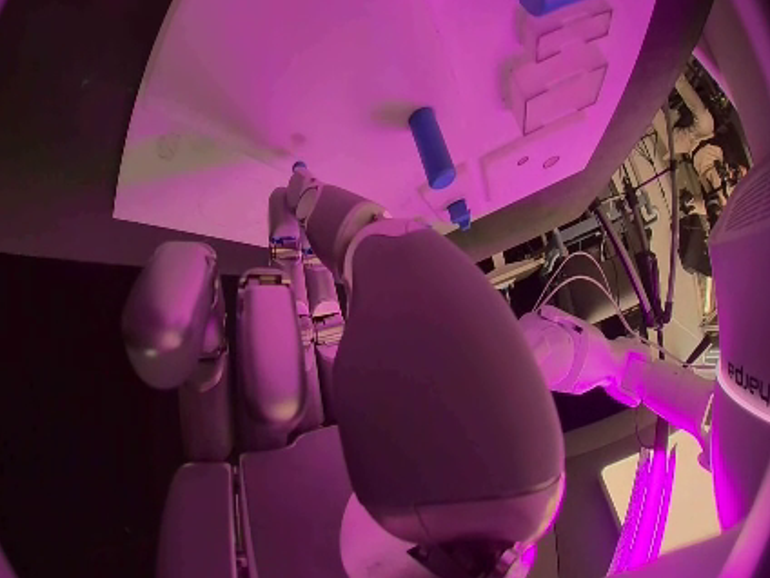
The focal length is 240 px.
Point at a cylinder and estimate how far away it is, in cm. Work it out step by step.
Pixel: (434, 157)
Edges: (420, 110), (444, 186)
Apparent span = √((444 − 420)² + (186 − 110)²) = 80 px
Actual span ≈ 4.2 cm
Depth = focal length × actual span / apparent span = 240 × 4.2 / 80 = 12.6 cm
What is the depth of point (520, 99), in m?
0.125
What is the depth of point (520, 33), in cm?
9.6
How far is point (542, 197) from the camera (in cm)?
34.0
